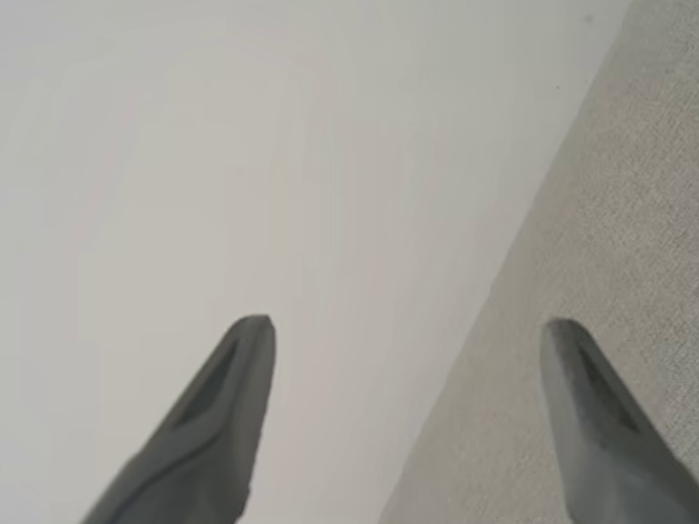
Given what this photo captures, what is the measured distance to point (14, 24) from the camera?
22.55 inches

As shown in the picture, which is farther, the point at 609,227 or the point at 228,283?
the point at 228,283

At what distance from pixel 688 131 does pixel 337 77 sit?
1.266 ft

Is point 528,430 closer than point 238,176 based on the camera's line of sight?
Yes

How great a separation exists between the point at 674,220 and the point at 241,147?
1.465ft

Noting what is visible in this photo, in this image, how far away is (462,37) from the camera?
1.907 ft

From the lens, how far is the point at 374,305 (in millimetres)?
696

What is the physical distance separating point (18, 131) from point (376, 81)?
0.321 meters

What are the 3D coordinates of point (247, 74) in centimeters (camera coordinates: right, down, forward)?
(-8.9, -16.5, 59.6)

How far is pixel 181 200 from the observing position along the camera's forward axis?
2.132 feet

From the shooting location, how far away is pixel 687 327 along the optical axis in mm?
228

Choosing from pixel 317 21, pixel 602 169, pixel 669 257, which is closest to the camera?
pixel 669 257

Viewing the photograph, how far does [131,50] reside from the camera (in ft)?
1.916

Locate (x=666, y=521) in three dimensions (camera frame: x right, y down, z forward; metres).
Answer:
(0.033, 0.027, 0.070)

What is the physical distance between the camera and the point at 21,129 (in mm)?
614

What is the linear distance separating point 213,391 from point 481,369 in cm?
34.5

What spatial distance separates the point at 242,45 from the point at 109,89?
0.406 feet

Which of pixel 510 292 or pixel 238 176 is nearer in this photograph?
pixel 510 292

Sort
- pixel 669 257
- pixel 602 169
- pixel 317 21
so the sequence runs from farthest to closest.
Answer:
pixel 317 21
pixel 602 169
pixel 669 257

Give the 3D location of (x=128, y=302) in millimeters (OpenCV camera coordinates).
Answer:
(-218, 40, 693)

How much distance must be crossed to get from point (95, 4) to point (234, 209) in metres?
0.213

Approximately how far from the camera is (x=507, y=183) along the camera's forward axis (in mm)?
650

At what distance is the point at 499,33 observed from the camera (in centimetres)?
57.8
